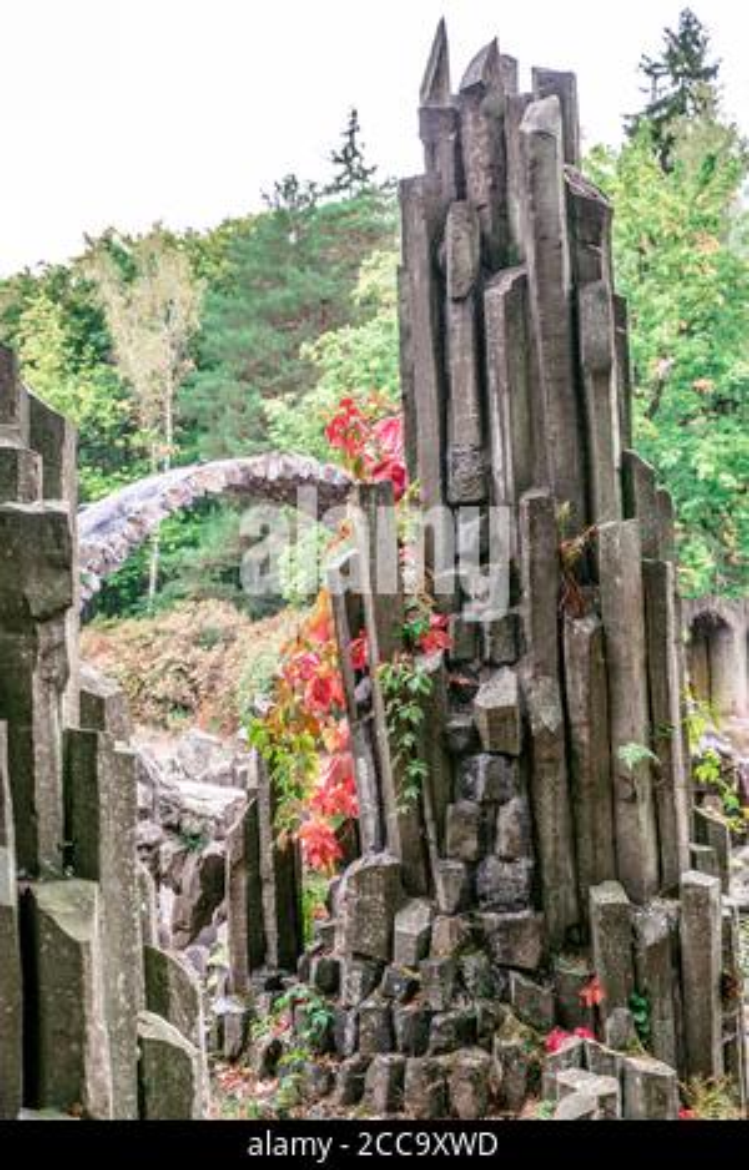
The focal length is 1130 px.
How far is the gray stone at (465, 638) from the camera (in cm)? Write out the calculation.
Opposite edges: (460, 615), (460, 661)
True size ~ 20.2 cm
Size in pixels = 661 - 615 = 46 px
Distance = focal length * true size / size in pixels = 1130 * 20.2 / 46 = 496.2 cm
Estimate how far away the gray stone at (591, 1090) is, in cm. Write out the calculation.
Opposite edges: (556, 1094), (620, 1094)
True size ~ 19.0 cm
Size in pixels = 620 - 556 = 64 px
Distance = focal length * true size / size in pixels = 1130 * 19.0 / 64 = 335.5 cm
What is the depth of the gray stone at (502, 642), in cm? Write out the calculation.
Opposite edges: (510, 612), (510, 664)
True size ~ 22.6 cm
Size in pixels = 664 - 612 = 52 px
Distance = focal length * true size / size in pixels = 1130 * 22.6 / 52 = 491.1 cm
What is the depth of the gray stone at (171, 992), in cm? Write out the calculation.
Opposite edges: (145, 946), (204, 1051)
True size ~ 28.9 cm
Size in pixels = sqrt((204 - 145)**2 + (1051 - 946)**2) = 120 px
Distance = focal length * true size / size in pixels = 1130 * 28.9 / 120 = 272.1 cm
